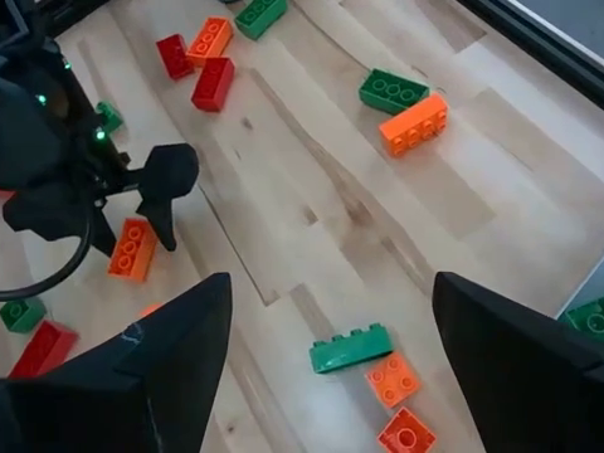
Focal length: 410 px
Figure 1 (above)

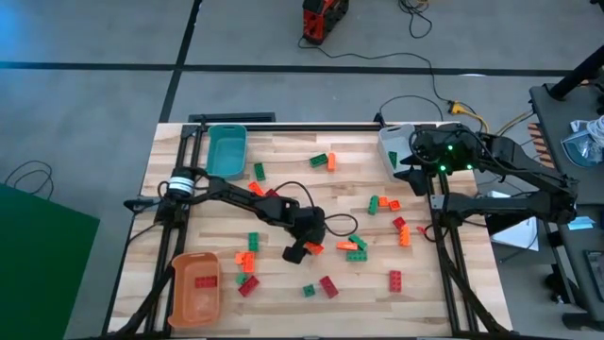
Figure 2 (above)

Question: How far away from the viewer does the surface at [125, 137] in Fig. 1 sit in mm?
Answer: About 516 millimetres

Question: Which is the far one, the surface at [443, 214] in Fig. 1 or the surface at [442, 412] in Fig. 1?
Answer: The surface at [443, 214] in Fig. 1

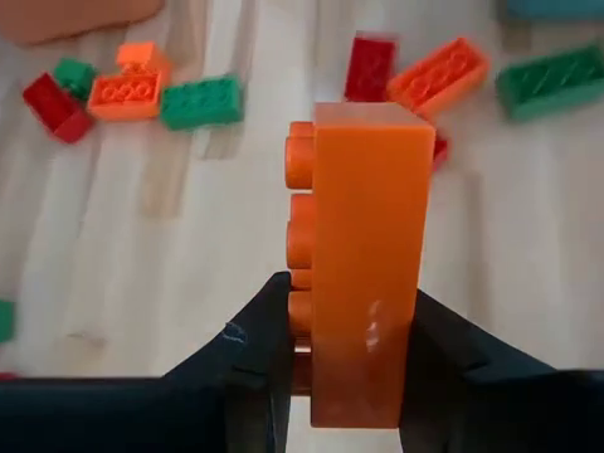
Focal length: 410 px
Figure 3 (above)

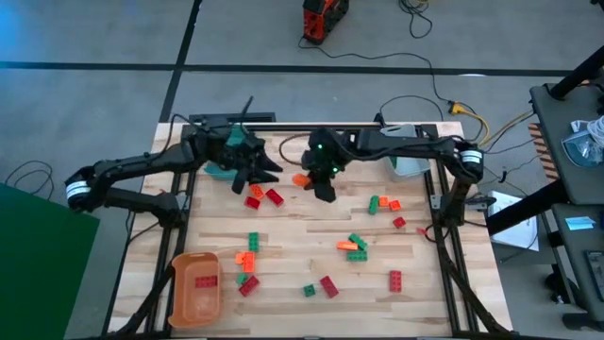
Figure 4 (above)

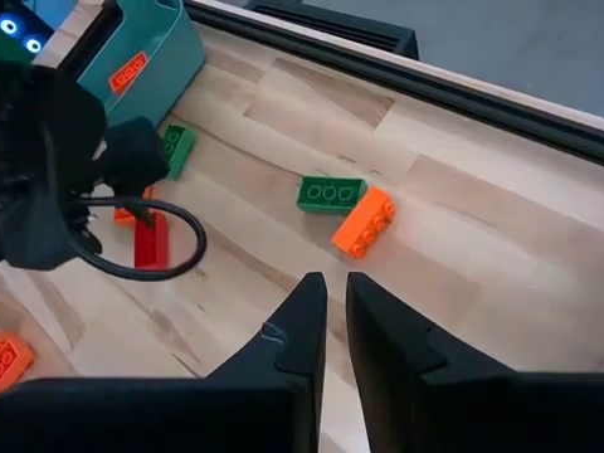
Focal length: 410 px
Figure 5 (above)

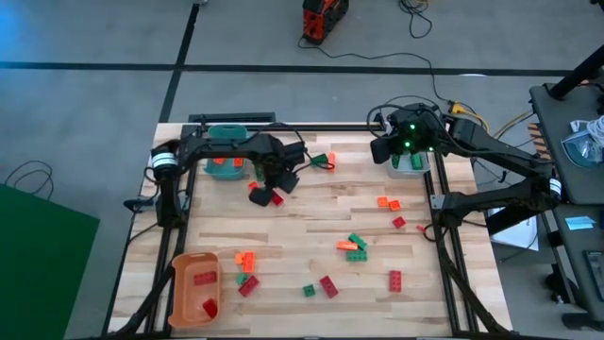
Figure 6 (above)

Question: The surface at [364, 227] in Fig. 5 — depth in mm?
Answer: About 365 millimetres

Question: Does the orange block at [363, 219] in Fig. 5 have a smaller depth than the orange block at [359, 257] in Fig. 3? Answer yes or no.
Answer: No

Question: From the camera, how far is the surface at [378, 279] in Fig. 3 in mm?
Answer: About 77 millimetres

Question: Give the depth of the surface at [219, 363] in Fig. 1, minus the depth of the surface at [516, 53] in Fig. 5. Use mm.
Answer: -1214 millimetres

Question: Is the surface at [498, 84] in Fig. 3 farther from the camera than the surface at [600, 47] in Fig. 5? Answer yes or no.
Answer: No

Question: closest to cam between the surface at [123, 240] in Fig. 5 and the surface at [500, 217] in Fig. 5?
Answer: The surface at [500, 217] in Fig. 5

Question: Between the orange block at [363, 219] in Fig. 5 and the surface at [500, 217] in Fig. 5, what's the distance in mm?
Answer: About 119 millimetres

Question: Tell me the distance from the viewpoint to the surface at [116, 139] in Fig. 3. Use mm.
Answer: About 355 millimetres

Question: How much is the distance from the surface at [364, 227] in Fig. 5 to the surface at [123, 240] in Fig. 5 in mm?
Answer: About 305 millimetres

